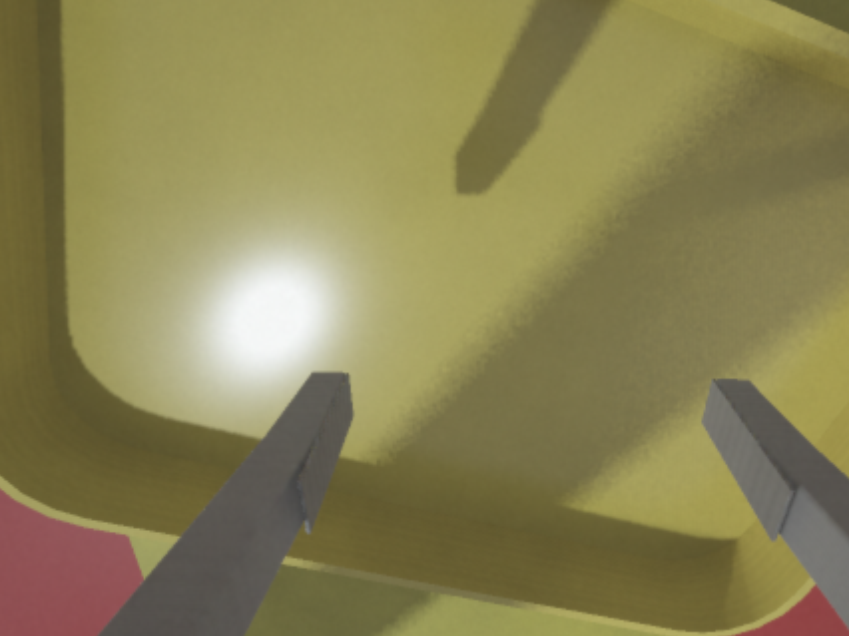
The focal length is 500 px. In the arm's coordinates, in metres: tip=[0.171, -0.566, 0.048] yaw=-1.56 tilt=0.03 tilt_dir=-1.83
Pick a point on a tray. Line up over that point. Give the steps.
Tray: pixel (461, 244)
Where the gripper would land: (508, 282)
Error right in the image ≈ -0.015 m
Error up in the image ≈ 0.012 m
Image right, in the arm's axes = (cos(yaw), sin(yaw)) = (cos(-1.56), sin(-1.56)) = (0.011, -1.000)
Image up, in the arm's axes = (-sin(yaw), cos(yaw)) = (1.000, 0.011)
Move = error right × image right + error up × image up = -0.015 × (0.011, -1.000) + 0.012 × (1.000, 0.011) = (0.012, 0.015) m
New position = tip + move = (0.171, -0.566) + (0.012, 0.015) = (0.183, -0.551) m
Length of the move = √(0.012² + 0.015²) = 0.019 m
Lined up to begin with (within 0.02 m)? 0.019 < 0.02, so yes
